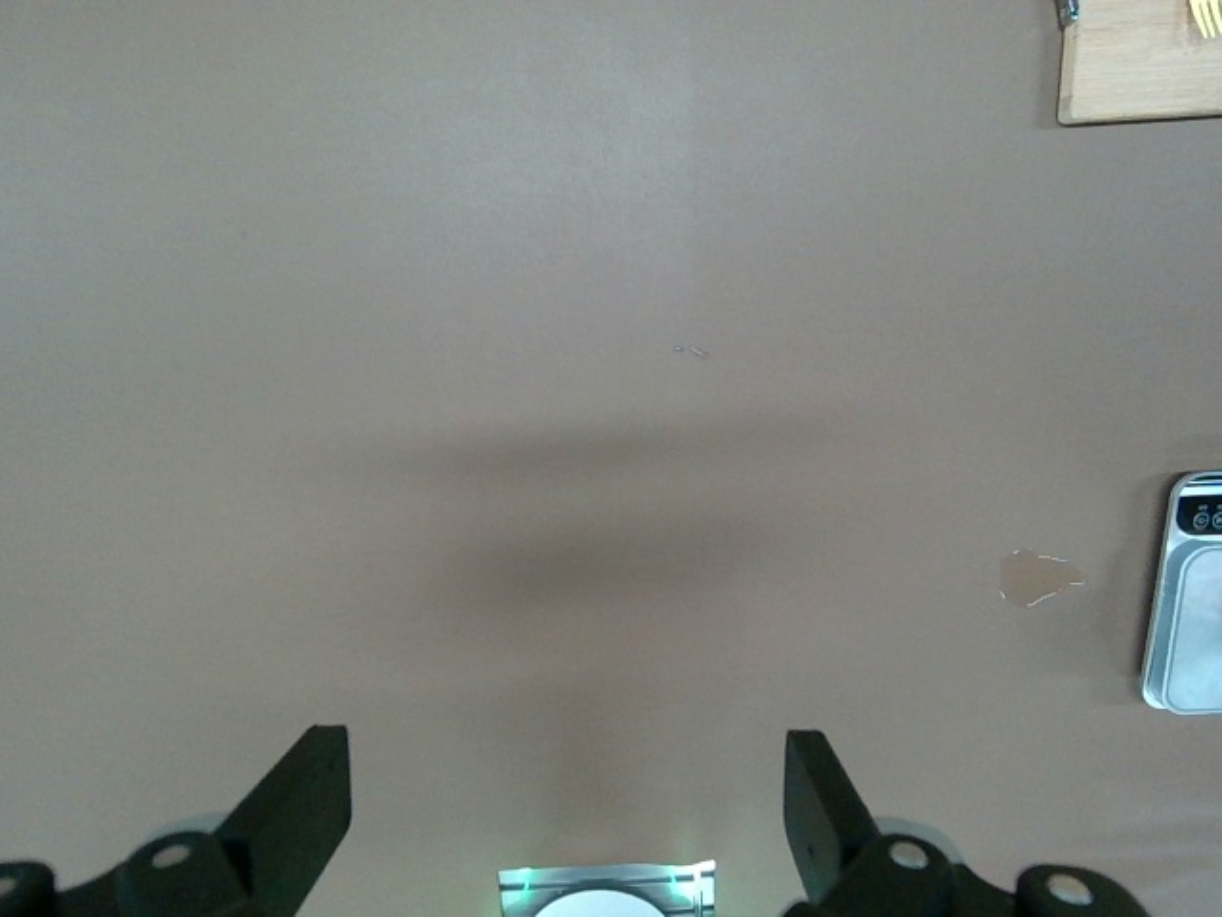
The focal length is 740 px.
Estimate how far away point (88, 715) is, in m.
0.616
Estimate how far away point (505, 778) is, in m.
0.637
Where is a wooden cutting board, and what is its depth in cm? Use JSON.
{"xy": [1138, 62], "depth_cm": 49.2}
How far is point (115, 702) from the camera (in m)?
0.613
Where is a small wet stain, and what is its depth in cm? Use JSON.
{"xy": [1033, 577], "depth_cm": 59.4}
